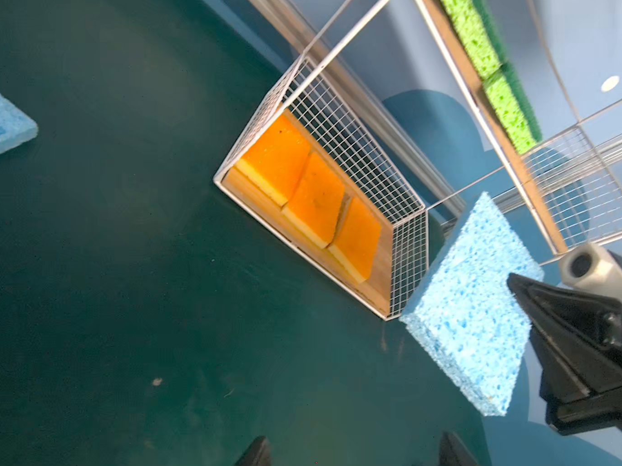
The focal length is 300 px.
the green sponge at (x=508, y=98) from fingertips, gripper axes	Right: 11cm, up: 8cm and forward: 19cm.
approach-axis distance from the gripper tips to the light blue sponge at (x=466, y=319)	7cm.
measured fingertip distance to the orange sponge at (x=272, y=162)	30cm.
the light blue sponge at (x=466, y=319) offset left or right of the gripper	Right: 6cm.
